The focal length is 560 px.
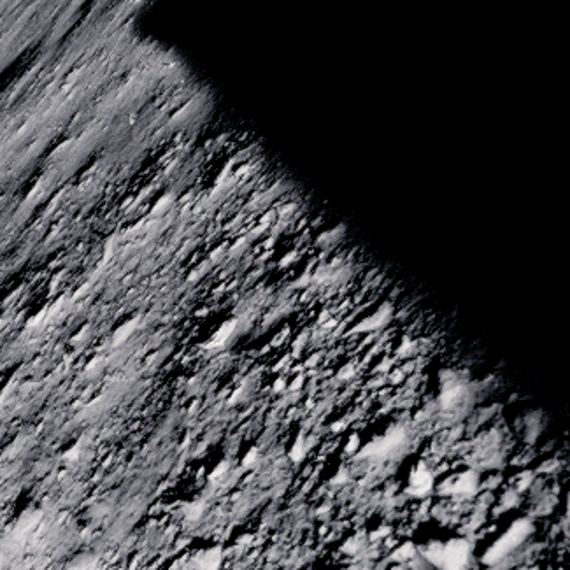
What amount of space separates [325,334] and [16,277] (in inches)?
60.9

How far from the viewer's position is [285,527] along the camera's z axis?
819 millimetres

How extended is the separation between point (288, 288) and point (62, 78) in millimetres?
2975

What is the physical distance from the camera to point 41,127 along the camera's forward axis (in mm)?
3157

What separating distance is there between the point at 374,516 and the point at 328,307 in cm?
40

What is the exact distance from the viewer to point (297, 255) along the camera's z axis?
1.19 m

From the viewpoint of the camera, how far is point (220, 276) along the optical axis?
1307 millimetres

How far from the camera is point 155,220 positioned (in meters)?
1.67

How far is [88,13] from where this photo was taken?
13.2 ft

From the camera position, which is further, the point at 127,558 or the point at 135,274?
the point at 135,274

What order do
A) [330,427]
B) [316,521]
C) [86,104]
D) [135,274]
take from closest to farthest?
[316,521], [330,427], [135,274], [86,104]

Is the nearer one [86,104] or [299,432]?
[299,432]

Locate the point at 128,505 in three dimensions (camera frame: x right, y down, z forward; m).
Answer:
(-0.30, 0.43, 1.03)

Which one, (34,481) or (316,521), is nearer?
(316,521)

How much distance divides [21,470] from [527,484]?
1.17 m

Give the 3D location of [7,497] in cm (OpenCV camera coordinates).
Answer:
(-68, 53, 129)

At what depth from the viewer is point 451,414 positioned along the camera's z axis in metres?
0.78

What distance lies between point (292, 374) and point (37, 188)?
2.03 m

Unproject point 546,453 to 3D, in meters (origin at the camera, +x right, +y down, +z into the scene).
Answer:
(0.32, 0.21, 0.68)

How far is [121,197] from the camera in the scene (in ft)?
6.30

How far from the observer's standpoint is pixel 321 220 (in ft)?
3.96

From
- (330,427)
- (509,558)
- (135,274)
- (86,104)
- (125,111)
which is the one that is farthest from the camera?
(86,104)

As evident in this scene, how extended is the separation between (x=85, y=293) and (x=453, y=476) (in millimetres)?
1274
